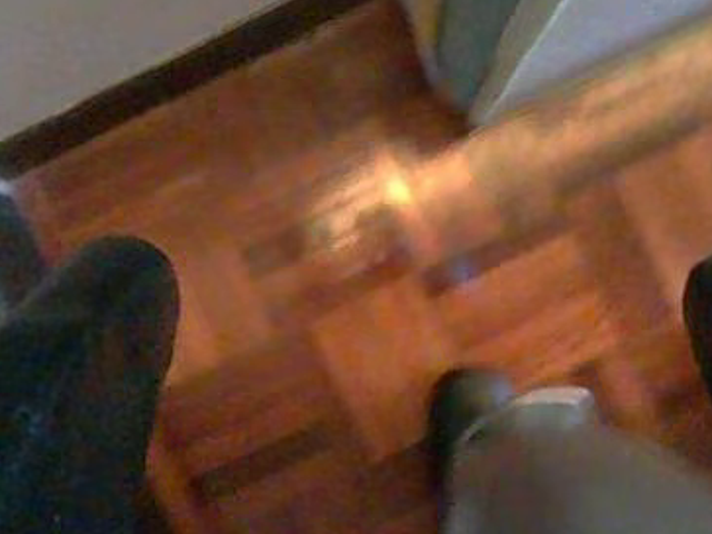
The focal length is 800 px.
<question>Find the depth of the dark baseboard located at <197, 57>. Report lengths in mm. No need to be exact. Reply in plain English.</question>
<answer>The distance from the camera to the dark baseboard located at <197, 57> comes out to 587 mm.</answer>
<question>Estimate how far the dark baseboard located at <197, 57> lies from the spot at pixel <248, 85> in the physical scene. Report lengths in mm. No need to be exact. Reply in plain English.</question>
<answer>In the real scene, the spot at pixel <248, 85> and the dark baseboard located at <197, 57> are separated by 54 mm, point to point.</answer>
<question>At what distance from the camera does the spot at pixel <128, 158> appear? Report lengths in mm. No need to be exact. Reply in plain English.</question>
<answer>The spot at pixel <128, 158> has a depth from the camera of 636 mm.</answer>
